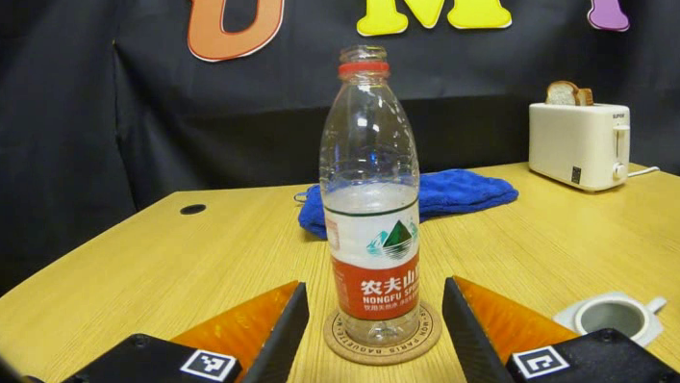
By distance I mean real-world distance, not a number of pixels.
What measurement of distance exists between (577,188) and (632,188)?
0.379ft

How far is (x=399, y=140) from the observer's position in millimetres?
151

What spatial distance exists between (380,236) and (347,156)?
50 mm

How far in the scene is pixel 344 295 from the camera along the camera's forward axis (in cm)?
18.1

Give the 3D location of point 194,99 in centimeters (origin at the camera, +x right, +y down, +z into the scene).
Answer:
(-34.6, -22.8, 62.4)

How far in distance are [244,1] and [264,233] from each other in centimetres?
59.5

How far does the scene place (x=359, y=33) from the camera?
54.1 cm

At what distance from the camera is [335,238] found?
17.1cm

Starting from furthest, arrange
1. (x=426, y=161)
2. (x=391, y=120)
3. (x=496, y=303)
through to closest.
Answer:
(x=426, y=161)
(x=391, y=120)
(x=496, y=303)

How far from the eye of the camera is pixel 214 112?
626 millimetres

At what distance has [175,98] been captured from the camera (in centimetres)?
63.2

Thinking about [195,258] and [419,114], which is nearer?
[195,258]

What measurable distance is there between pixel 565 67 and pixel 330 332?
0.689m

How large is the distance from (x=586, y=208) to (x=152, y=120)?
94.3cm

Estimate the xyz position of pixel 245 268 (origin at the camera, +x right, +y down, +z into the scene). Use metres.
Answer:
(-0.106, 0.097, 0.319)

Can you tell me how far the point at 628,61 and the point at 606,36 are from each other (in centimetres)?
9.2

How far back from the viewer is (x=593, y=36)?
0.411 metres

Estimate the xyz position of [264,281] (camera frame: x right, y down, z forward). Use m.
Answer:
(-0.078, 0.104, 0.291)

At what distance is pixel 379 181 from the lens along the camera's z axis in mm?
152

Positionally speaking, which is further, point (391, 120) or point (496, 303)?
point (391, 120)

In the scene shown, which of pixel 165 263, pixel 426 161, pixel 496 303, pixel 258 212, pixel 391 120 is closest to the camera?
pixel 496 303

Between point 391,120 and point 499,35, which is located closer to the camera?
point 391,120

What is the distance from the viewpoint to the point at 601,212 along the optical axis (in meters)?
0.308
